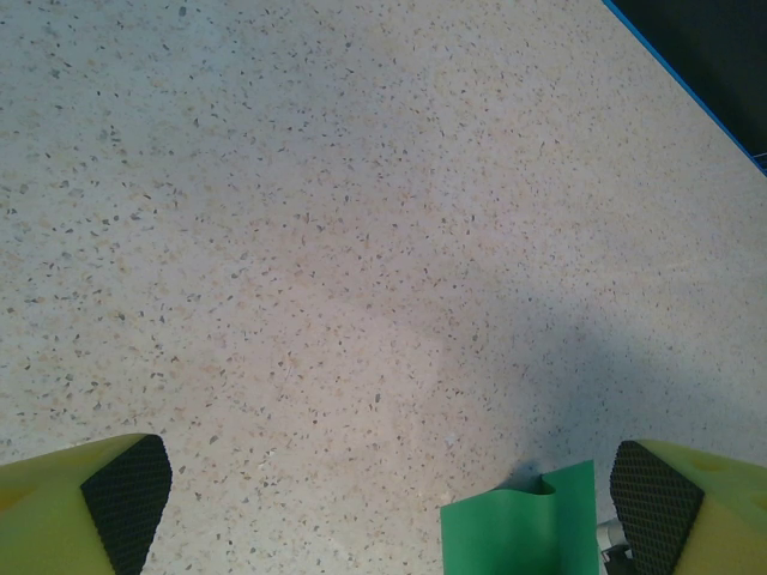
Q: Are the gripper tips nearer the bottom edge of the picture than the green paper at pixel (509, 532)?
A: no
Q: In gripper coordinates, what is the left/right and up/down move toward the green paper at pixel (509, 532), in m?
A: right: 0.084 m, down: 0.226 m
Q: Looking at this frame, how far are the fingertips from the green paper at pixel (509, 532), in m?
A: 0.281 m
